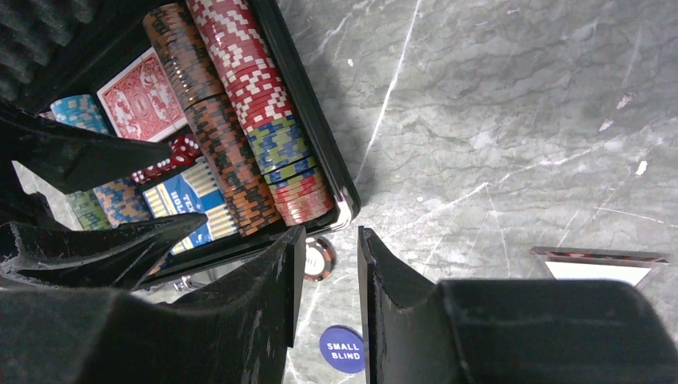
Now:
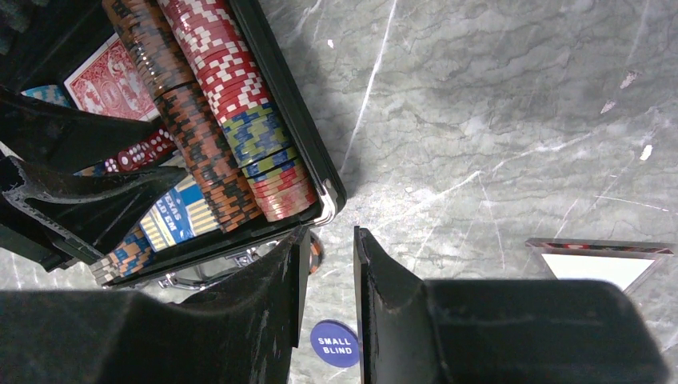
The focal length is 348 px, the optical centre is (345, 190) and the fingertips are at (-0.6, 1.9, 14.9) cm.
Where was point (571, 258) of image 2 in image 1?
[573, 266]
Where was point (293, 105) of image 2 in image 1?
[315, 117]
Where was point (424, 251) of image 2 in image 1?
[433, 258]
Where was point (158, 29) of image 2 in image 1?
[192, 45]
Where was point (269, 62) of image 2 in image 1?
[294, 78]
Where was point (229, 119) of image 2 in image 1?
[255, 129]
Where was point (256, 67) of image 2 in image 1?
[282, 82]
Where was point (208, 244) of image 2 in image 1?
[226, 247]
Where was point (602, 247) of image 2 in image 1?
[602, 256]
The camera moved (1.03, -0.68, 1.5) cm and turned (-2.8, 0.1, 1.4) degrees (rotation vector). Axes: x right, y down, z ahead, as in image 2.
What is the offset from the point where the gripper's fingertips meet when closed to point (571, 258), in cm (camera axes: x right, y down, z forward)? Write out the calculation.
Match in image 1: (573, 266)
Lens distortion: small
With the camera's turn undone = (573, 266) rotated by (2.8, -0.1, -1.4) degrees = (572, 243)
Parallax in y = 243 − 258 = -15 px
Pixels from centre = 243 − 190 = 53 px
Depth = (focal length × move down − pixels from centre × move ahead) ÷ parallax = (348 × (-0.68) − 53 × 1.5) ÷ (-15) = (-236.64 − 79.5) ÷ (-15) = -316.14 ÷ (-15) = 21.1 cm
Right of the camera ≈ 13.9 cm
Down from the camera ≈ 4.2 cm
Offset = (right, down, depth) − fingertips = (13.9, 4.2, 21.1) − (-0.6, 1.9, 14.9) = (14.5, 2.3, 6.2) cm
Would closing now pinch that exact spot? no
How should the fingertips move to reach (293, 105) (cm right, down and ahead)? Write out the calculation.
Match in image 1: (315, 117)
Lens distortion: small
With the camera's turn undone = (315, 117) rotated by (2.8, -0.1, -1.4) degrees = (312, 100)
Parallax in x = 312 − 293 = 19 px
Pixels from centre = 312 − 345 = -33 px
Depth = (focal length × move right − pixels from centre × move ahead) ÷ parallax = (348 × 1.03 − (-33) × 1.5) ÷ 19 = (358.44 − (-49.5)) ÷ 19 = 407.94 ÷ 19 = 21.5 cm
Right of the camera = (x − centre x) × depth ÷ focal length = (293 − 345) × 21.5 ÷ 348 = -3.2 cm
Down from the camera = (y − centre y) × depth ÷ focal length = (105 − 190) × 21.5 ÷ 348 = -5.3 cm
Offset = (right, down, depth) − fingertips = (-3.2, -5.3, 21.5) − (-0.6, 1.9, 14.9) = (-2.6, -7.2, 6.6) cm
Would closing now pinch that exact spot? no
